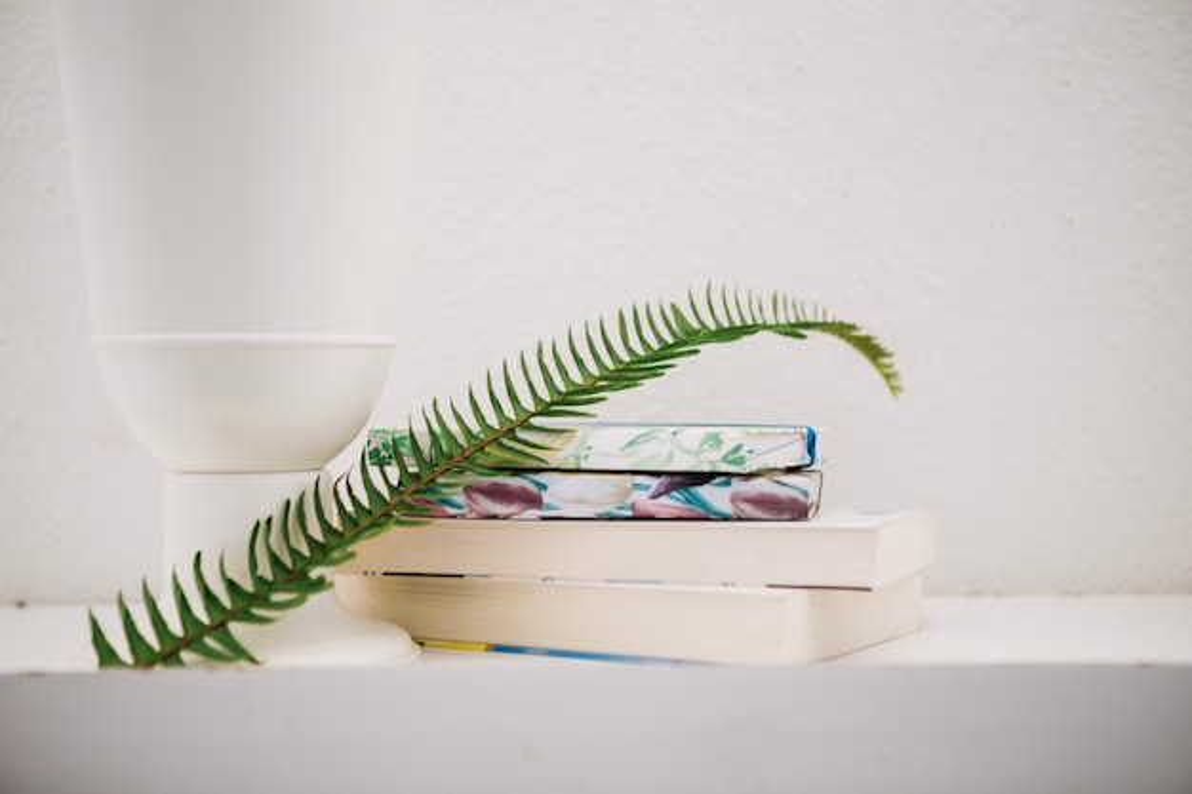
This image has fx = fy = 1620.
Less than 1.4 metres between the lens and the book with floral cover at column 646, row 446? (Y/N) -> Y
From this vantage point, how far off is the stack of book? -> 0.623 metres
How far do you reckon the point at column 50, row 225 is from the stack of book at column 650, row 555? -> 0.382 metres
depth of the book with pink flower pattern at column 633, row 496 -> 0.627 metres
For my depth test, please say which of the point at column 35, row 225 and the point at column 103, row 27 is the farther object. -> The point at column 35, row 225
